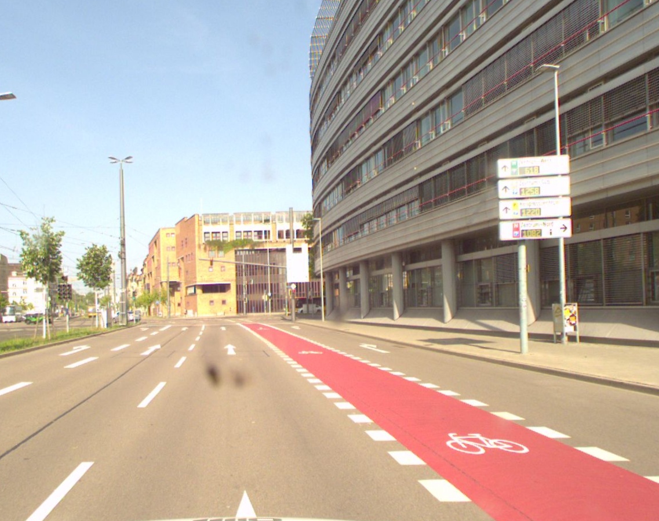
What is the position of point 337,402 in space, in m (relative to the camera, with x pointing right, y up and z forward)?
(0.07, -2.20, 8.79)

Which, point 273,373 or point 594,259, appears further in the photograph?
point 594,259

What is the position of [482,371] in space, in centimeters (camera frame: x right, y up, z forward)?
(331, -252, 1341)

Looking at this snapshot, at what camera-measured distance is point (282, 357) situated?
1681cm

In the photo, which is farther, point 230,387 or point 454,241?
point 454,241

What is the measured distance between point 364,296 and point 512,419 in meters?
31.8

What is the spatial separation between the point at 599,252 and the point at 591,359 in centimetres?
705

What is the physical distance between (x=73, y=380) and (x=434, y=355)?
10804mm

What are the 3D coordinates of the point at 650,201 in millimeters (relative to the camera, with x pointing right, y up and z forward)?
(9098, 1600, 18690)

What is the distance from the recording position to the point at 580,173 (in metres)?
19.3

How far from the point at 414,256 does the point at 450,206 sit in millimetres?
7249

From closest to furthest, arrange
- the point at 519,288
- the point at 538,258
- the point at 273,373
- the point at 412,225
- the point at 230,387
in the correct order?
the point at 230,387, the point at 273,373, the point at 538,258, the point at 519,288, the point at 412,225

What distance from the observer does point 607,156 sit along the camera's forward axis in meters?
18.4

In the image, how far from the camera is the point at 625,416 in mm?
8047

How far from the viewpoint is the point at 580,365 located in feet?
43.7

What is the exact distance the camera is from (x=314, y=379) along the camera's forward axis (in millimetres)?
11546

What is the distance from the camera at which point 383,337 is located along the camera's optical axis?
25863 mm

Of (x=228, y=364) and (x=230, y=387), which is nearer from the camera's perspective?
(x=230, y=387)

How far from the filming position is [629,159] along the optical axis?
17.5 m

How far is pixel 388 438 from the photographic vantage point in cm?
656

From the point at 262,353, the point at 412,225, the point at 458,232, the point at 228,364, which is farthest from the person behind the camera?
the point at 412,225

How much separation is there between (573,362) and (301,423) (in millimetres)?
8699

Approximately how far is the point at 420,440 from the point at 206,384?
18.1 ft
